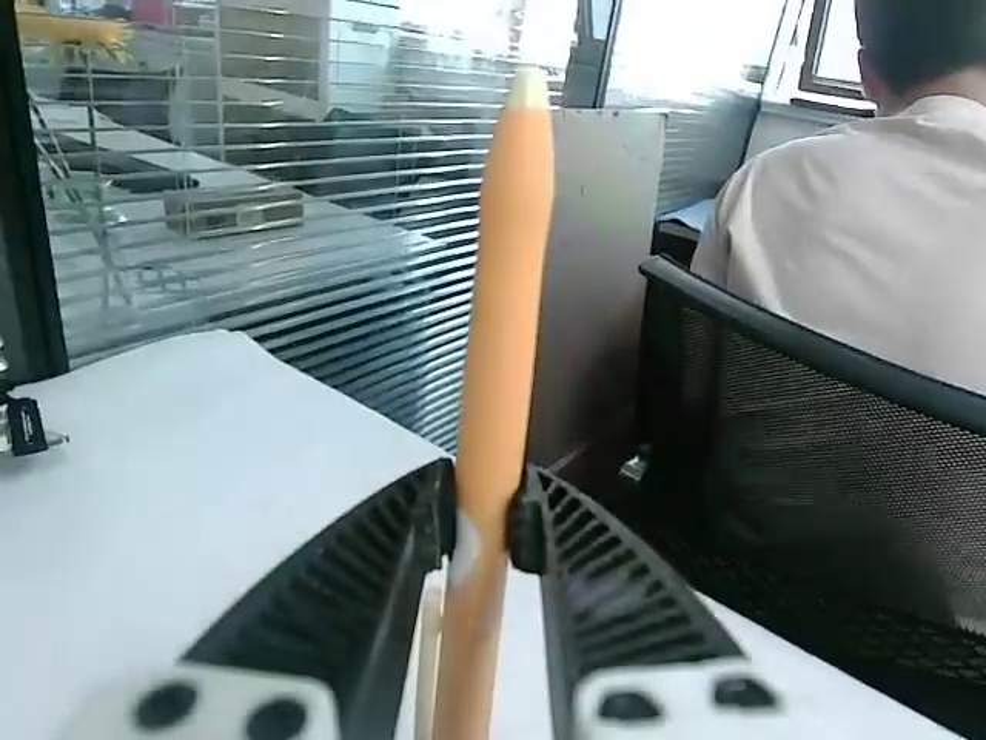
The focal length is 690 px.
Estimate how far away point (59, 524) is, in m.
0.45
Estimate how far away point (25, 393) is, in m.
0.56
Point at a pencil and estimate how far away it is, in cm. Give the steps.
Position in the image: (509, 309)
Endpoints: (460, 403), (529, 409)
Span in the image = sqrt((529 - 460)**2 + (409 - 403)**2) = 69 px
Physical span ~ 1.3 cm
Depth = focal length * physical span / span in the image = 690 * 1.3 / 69 = 13.0 cm
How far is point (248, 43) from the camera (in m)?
0.66
